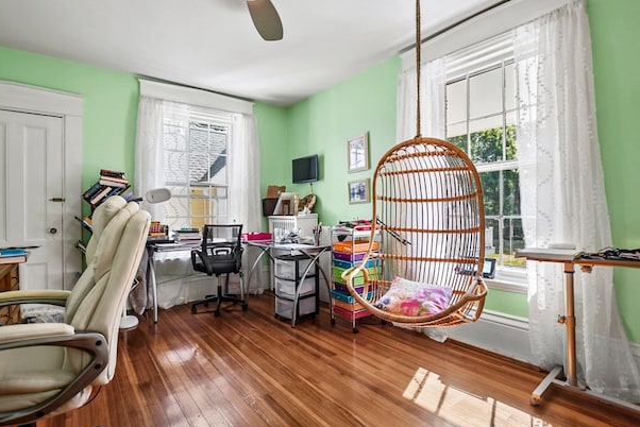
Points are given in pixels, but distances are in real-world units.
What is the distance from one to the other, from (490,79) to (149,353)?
11.5 feet

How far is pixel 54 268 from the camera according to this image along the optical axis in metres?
3.27

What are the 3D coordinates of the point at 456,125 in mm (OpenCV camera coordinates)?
(1219, -785, 2898)

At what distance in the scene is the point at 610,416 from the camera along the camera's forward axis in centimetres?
172

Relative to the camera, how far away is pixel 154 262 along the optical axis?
144 inches

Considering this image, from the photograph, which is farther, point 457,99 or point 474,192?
point 457,99

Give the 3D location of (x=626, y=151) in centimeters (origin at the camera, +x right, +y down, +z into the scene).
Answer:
(184, -38, 196)

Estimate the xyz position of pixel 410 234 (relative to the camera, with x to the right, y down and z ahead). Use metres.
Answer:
(0.79, 0.18, 2.84)

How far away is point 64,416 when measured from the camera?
5.61 feet

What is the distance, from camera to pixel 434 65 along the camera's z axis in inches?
114

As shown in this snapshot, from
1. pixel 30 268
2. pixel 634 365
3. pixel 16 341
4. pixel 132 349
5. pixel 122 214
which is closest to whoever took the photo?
pixel 16 341

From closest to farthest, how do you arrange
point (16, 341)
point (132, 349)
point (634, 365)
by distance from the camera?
1. point (16, 341)
2. point (634, 365)
3. point (132, 349)

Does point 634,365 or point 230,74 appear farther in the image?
point 230,74

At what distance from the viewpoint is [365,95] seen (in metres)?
3.63

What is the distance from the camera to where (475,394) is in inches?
75.6

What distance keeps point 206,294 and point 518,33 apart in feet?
13.5

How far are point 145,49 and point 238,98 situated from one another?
146 cm

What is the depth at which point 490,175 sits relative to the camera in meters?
2.68

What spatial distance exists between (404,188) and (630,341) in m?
1.75

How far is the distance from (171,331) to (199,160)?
7.04 ft

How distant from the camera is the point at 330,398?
6.14ft

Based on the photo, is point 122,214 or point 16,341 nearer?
point 16,341

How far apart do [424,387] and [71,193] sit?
3727 millimetres
